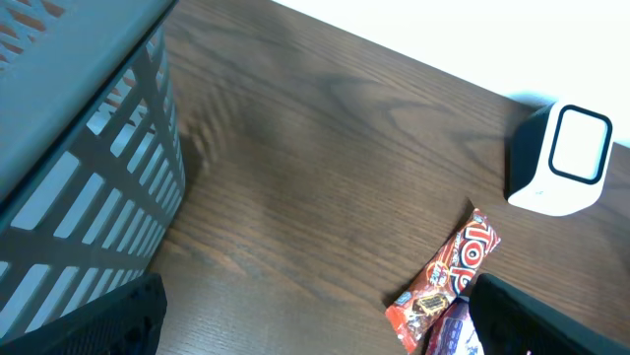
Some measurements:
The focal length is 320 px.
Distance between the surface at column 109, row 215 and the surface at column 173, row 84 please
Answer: Approximately 23.9cm
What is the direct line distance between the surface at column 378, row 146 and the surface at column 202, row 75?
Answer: Approximately 23.0cm
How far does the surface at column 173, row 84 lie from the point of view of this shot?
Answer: Approximately 36.7cm
